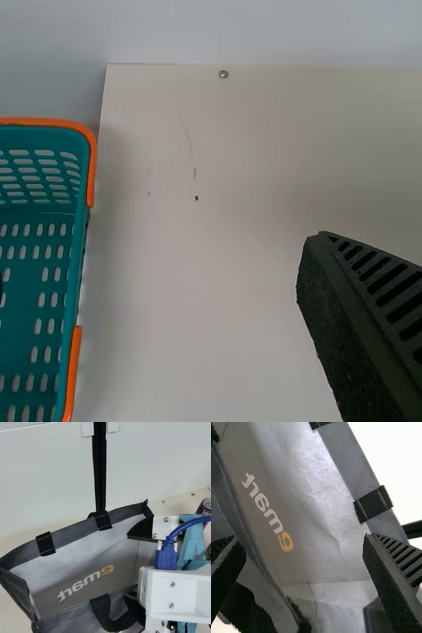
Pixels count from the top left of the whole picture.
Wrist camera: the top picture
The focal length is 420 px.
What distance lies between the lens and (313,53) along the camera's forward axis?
0.595 meters

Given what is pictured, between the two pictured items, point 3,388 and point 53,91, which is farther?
point 53,91

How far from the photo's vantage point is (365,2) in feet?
1.737

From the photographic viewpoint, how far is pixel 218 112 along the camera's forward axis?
1.833 feet

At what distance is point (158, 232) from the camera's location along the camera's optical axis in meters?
0.473

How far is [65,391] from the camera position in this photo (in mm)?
316

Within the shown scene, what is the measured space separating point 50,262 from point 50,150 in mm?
169

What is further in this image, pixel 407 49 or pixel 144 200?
pixel 407 49

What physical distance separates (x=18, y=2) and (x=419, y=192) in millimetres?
549

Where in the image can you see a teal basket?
(68, 263)

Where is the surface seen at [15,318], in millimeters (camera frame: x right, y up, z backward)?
(-260, -143, -531)

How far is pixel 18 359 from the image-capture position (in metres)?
0.493

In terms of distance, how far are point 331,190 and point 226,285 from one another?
7.03 inches

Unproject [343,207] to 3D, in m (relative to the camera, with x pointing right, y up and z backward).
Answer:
(0.157, 0.004, -0.507)

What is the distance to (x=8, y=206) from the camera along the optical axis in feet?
1.968

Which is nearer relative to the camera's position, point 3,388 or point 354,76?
point 3,388

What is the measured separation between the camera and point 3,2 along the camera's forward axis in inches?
19.38

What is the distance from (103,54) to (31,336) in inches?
15.55
